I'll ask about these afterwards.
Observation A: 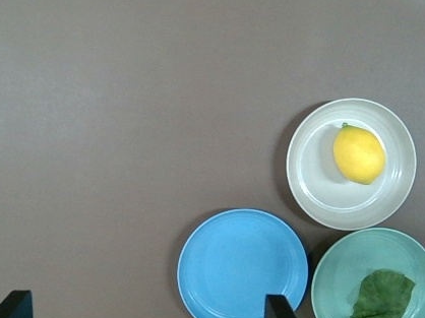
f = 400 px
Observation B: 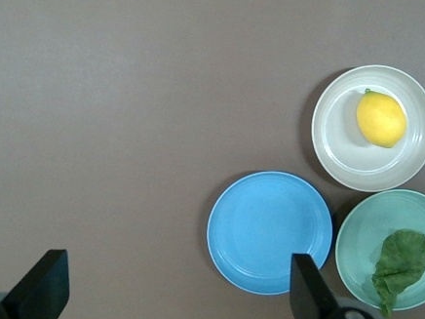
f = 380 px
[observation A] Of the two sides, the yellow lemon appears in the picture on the right.
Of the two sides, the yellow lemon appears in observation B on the right.
